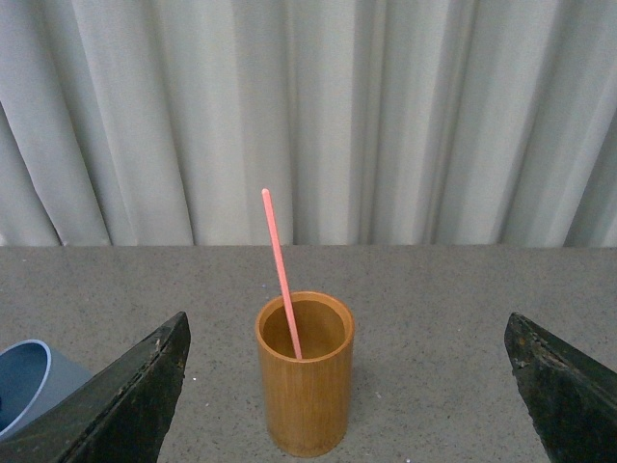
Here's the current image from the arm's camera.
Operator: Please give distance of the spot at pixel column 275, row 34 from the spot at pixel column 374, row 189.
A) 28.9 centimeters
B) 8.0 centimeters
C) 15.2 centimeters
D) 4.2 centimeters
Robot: A
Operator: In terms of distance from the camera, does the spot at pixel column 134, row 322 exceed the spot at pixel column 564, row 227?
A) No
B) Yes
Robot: A
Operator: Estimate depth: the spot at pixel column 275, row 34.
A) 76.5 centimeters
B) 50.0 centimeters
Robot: B
